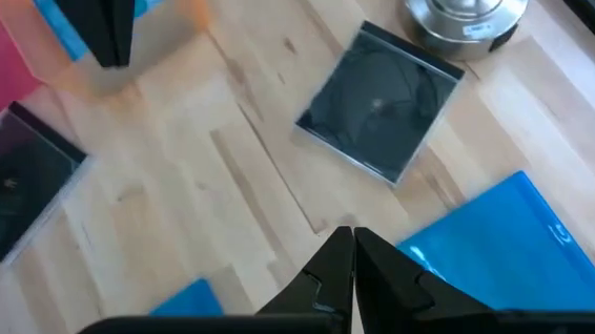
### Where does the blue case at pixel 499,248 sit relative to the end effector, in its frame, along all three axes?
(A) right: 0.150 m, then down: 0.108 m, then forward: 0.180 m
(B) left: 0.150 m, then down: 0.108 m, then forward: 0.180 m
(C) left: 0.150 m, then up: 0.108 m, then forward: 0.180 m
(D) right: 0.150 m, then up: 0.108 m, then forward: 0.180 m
(A) right: 0.150 m, then down: 0.108 m, then forward: 0.180 m

